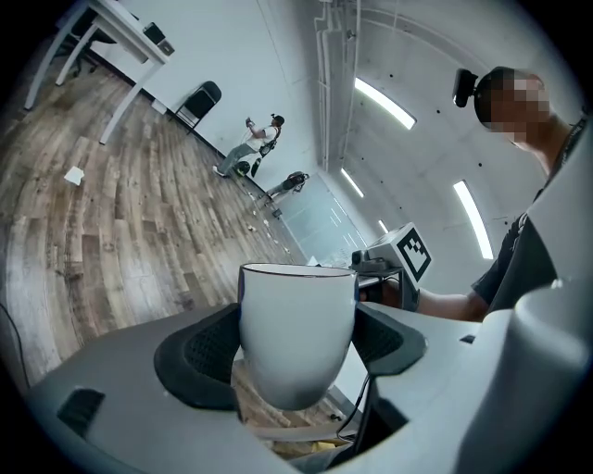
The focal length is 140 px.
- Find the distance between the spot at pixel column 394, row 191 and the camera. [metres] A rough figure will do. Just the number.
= 3.91
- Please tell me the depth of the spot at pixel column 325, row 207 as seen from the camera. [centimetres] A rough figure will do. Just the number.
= 558
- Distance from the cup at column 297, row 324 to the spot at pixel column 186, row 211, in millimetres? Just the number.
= 1523
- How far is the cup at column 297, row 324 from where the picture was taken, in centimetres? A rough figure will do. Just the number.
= 5
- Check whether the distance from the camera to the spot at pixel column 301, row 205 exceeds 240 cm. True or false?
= true
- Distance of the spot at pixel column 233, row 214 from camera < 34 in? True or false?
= false
